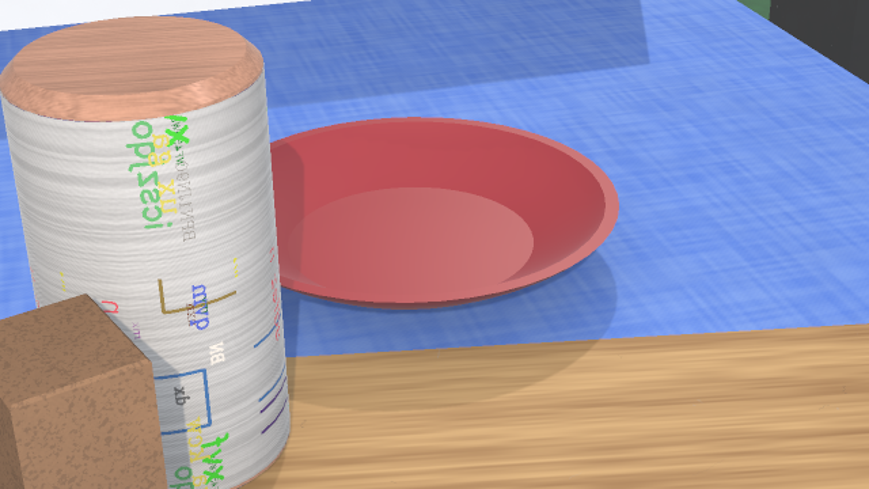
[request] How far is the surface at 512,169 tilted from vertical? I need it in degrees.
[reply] 57
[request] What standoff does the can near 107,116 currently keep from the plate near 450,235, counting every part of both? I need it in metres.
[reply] 0.030
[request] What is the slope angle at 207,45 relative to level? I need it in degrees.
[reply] 0
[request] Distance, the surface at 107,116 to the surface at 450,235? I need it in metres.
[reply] 0.211
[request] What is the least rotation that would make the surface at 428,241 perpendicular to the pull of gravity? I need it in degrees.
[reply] 0
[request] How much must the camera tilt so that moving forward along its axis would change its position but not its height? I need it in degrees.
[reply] 28
